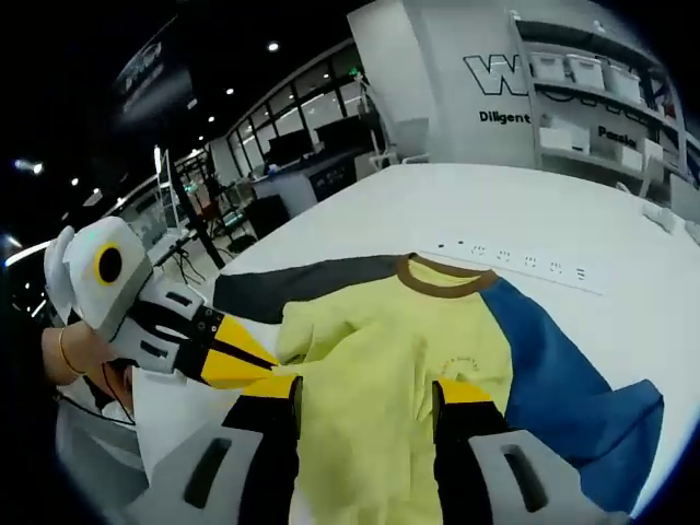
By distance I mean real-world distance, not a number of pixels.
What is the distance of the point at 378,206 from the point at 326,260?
25.3cm

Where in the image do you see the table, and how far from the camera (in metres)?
(438, 208), 0.480 metres

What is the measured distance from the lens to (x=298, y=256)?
0.460m

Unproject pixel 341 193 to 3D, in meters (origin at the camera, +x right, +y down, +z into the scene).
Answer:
(-0.074, -0.285, 0.777)

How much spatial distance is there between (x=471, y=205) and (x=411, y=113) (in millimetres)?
1986

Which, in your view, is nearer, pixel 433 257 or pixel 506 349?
pixel 506 349

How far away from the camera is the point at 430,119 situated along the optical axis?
1626 mm

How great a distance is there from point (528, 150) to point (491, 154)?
418 mm

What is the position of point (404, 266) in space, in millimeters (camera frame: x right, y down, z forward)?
(59, -11, 329)

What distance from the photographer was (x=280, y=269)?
16.92 inches

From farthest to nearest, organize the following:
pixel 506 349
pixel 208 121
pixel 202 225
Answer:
pixel 208 121
pixel 202 225
pixel 506 349

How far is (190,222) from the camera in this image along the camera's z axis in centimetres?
58.3

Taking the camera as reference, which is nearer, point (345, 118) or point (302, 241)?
point (302, 241)

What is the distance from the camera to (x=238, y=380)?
116mm

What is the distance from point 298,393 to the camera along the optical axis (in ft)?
0.321

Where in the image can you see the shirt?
(405,350)

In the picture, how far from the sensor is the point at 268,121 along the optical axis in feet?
12.924

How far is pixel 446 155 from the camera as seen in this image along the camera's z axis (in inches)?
85.92

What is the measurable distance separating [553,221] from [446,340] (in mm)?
356
